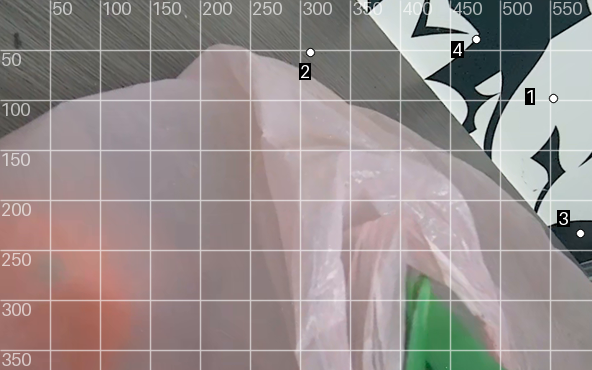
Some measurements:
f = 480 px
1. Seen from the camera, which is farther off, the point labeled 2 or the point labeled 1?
The point labeled 1.
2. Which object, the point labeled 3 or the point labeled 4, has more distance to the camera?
The point labeled 3.
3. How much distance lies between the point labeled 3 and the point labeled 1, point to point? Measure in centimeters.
30.8 cm.
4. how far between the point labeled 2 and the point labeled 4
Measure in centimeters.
29.2 cm.
